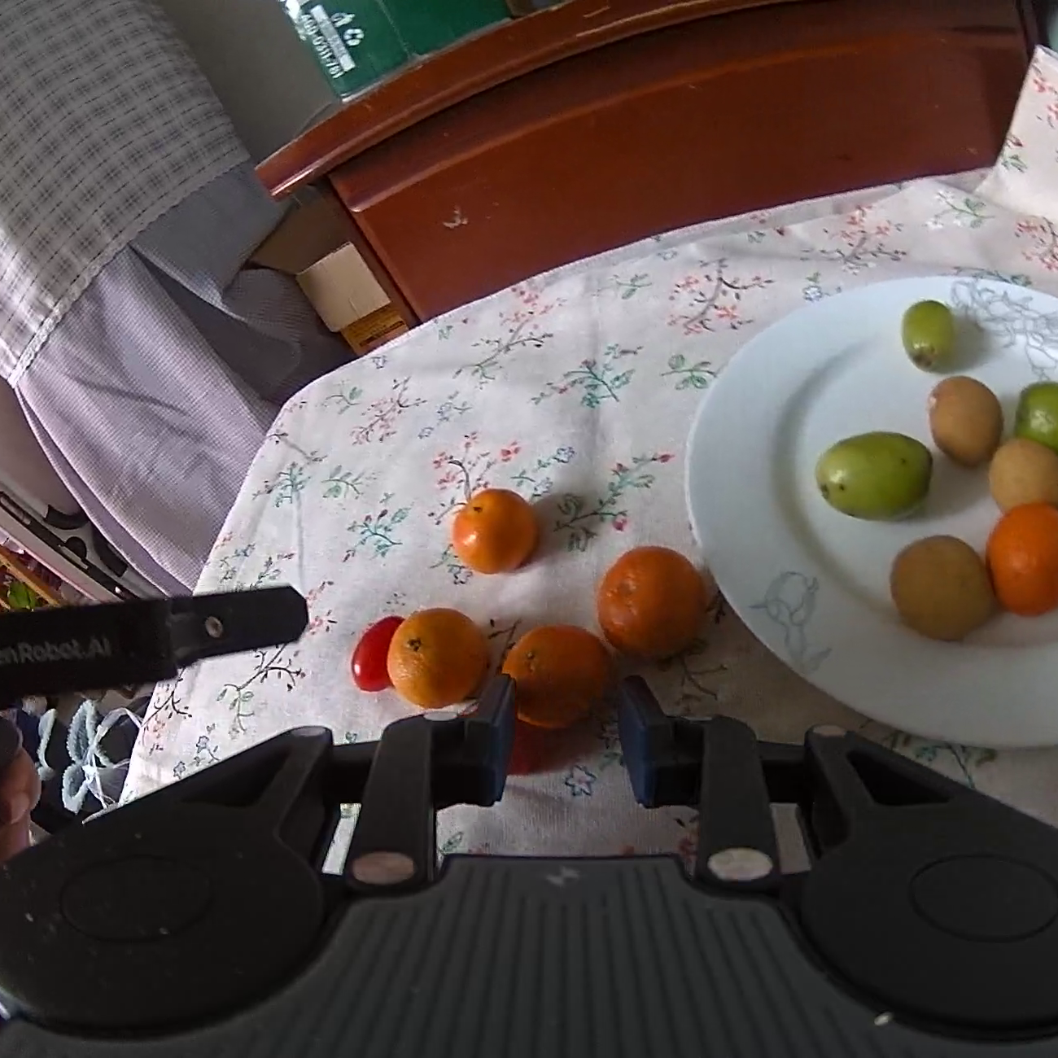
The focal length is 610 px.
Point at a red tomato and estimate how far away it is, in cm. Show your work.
Position in the image: (372, 652)
Edges: (367, 691), (381, 619)
Size in pixels = √((381 − 367)² + (691 − 619)²) = 73 px
Real size ≈ 2.7 cm
Distance from the camera = focal length × real size ÷ size in pixels = 610 × 2.7 ÷ 73 = 22.6 cm
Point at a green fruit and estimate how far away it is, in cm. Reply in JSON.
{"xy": [869, 475], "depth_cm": 15.8}
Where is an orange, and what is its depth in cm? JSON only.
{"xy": [1032, 553], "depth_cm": 11.9}
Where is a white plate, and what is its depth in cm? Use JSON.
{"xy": [802, 570], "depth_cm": 16.8}
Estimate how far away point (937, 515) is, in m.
0.16
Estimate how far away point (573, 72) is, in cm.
24.4
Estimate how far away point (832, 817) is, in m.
0.07
